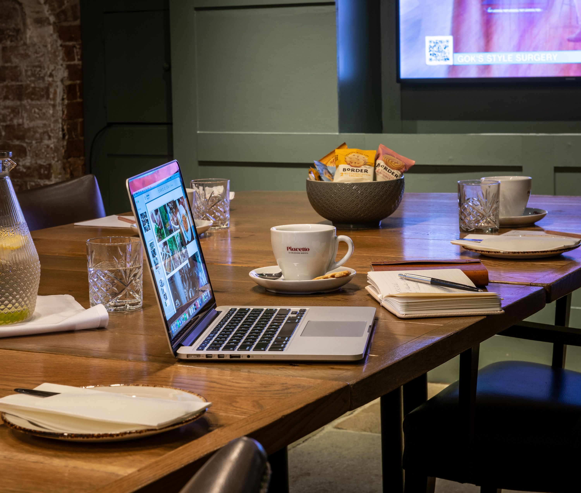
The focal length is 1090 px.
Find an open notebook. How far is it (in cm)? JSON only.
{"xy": [430, 295], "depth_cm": 140.3}
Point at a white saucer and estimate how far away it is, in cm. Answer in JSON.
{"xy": [299, 285], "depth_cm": 152.3}
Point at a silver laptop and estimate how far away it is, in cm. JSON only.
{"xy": [227, 320], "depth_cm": 136.9}
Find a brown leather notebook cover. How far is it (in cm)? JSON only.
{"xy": [462, 264], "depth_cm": 157.3}
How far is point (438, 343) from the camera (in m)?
1.290
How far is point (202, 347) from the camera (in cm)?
126.5
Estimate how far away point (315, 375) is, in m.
1.195
